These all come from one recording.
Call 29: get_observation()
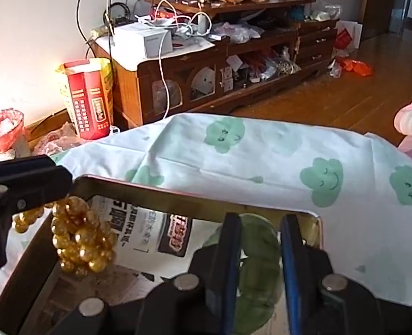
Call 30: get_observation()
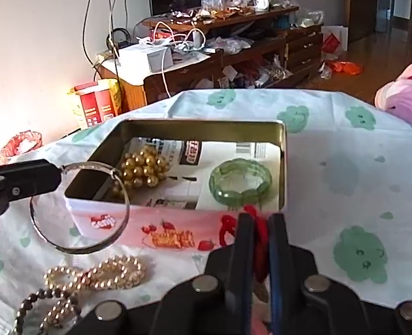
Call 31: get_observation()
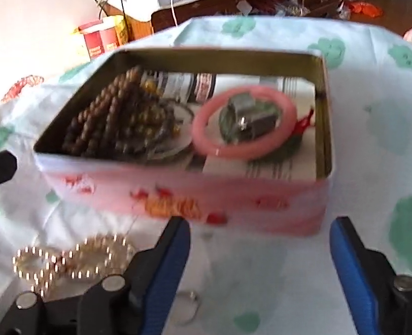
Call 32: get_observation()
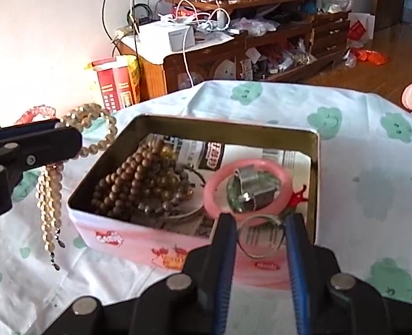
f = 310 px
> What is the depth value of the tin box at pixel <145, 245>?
Around 0.22 meters.
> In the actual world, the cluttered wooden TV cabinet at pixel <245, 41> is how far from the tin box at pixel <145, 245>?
They're about 1.34 meters apart.
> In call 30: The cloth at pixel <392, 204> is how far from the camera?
Close to 0.26 meters.
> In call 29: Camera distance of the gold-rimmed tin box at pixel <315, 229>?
0.21 meters or so.
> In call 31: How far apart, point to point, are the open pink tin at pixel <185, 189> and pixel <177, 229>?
That's roughly 0.06 meters.
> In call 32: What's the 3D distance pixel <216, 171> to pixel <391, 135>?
approx 0.22 meters
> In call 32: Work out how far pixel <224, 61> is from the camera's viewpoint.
Pixel <224, 61> sits about 1.37 meters away.
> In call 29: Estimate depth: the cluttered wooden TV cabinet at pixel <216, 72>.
The depth is 1.36 meters.
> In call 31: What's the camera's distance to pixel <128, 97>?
It's 0.21 meters away.
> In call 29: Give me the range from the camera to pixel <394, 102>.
1.72 meters, roughly.
